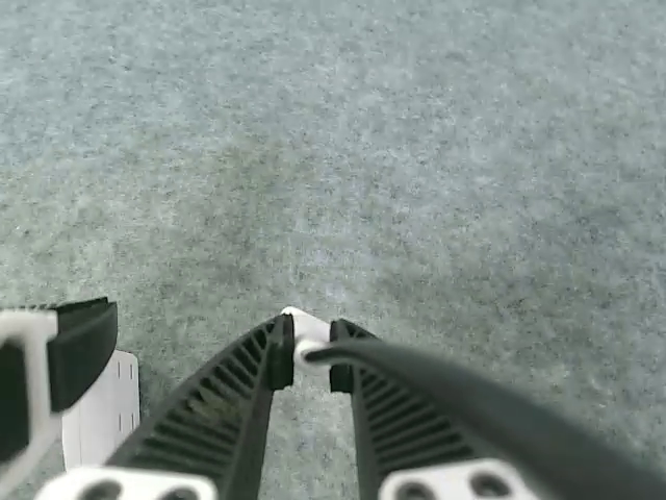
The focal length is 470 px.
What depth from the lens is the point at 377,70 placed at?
0.930 feet

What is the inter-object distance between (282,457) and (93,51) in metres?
0.281

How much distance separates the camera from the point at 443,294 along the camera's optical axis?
0.755 ft

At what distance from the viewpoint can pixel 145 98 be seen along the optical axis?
29.5 cm

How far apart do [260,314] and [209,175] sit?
8.8 cm

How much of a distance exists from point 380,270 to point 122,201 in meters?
0.151

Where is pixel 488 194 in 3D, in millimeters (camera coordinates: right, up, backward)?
(84, 27, -247)

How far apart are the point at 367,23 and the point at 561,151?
14.1cm

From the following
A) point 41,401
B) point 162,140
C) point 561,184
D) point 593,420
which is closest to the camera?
point 41,401

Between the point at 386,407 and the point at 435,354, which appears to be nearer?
the point at 386,407

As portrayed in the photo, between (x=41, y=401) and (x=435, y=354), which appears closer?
(x=41, y=401)

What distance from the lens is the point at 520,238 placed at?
23.6 centimetres

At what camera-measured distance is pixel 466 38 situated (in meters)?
0.285

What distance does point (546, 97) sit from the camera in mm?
264

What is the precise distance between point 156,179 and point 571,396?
23.9cm

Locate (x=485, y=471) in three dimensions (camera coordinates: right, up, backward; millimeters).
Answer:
(24, -35, -73)

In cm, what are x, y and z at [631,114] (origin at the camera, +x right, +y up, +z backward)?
(16.2, 7.1, -25.4)

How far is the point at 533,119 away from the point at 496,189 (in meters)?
0.048

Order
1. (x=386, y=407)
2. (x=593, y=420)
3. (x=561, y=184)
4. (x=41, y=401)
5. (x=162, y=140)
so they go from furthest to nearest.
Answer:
1. (x=162, y=140)
2. (x=561, y=184)
3. (x=593, y=420)
4. (x=41, y=401)
5. (x=386, y=407)

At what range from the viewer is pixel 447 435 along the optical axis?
82 millimetres

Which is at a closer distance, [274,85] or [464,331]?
[464,331]

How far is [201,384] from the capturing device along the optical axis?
102 mm

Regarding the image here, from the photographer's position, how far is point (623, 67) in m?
0.264
